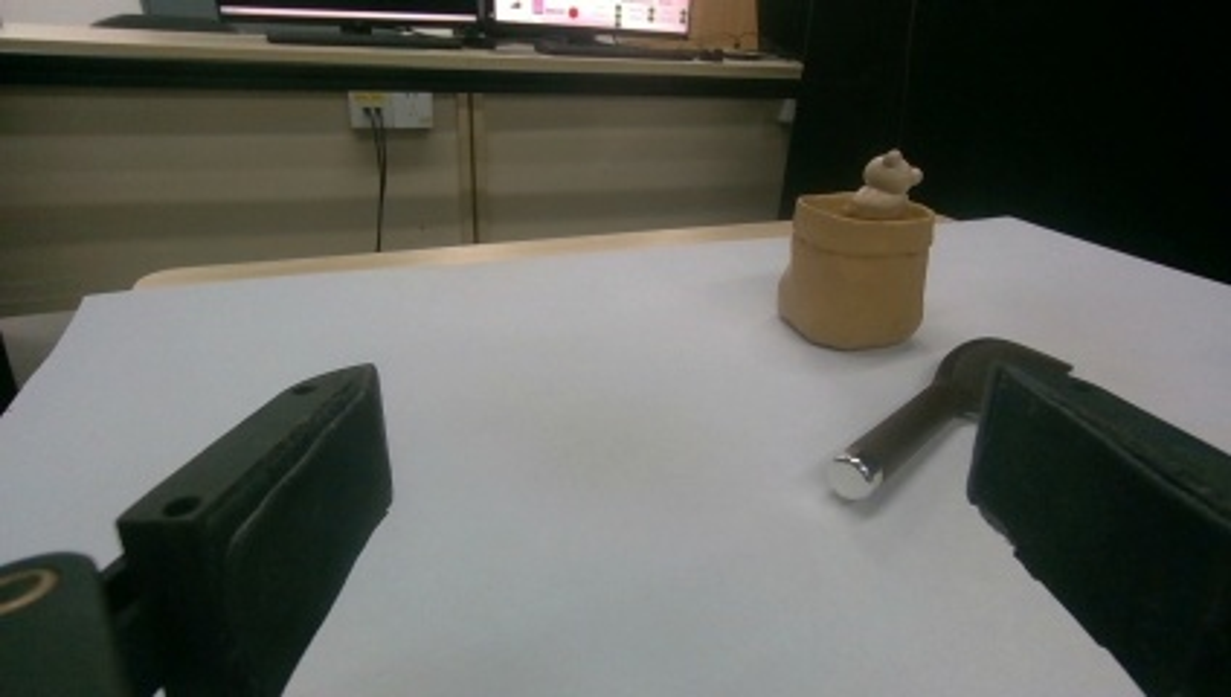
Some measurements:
Report the depth value at the cup. I need it in m. Answer: 0.342
Does the cup measure less than 0.17 meters from side to side? Answer: Yes.
